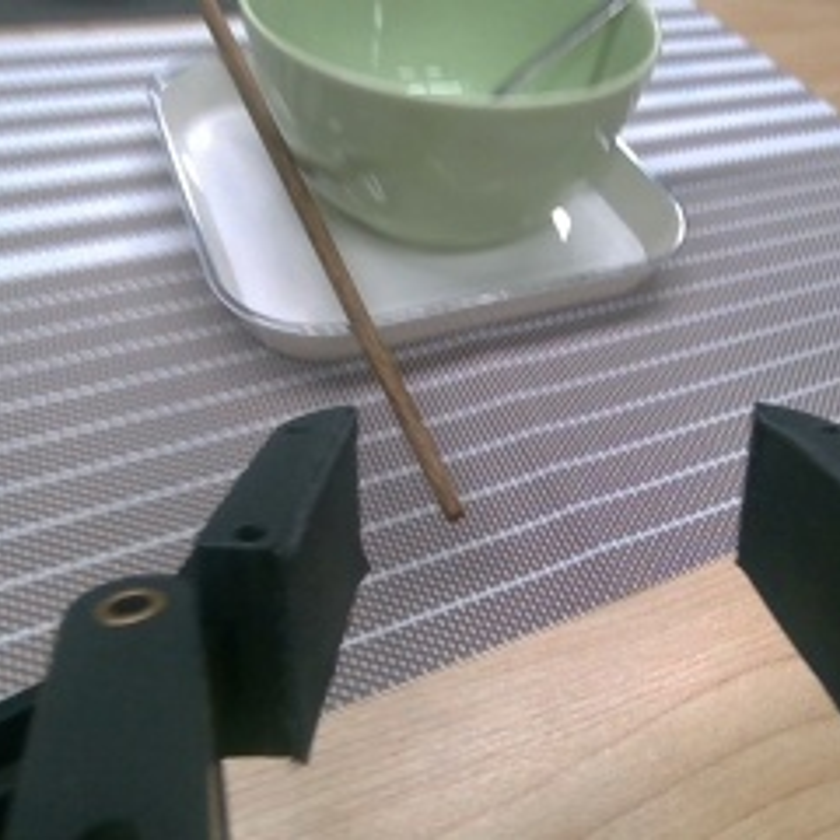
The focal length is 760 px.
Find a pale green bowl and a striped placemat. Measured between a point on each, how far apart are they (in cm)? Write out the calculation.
Pale green bowl: pixel (449, 162), depth ≈ 19.7 cm
Striped placemat: pixel (12, 400), depth ≈ 19.1 cm
Difference in the image plane ≈ 12.7 cm
Depth difference = 19.7 - 19.1 = 0.6 cm
Straight-line distance = sqrt(difference in the image plane^2 + depth difference^2) = sqrt(12.7^2 + 0.6^2) = 12.7 cm
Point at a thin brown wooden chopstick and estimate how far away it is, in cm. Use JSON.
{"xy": [362, 323], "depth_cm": 19.1}
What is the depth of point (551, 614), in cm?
17.3
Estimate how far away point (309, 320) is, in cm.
21.8
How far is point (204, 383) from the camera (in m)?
0.202
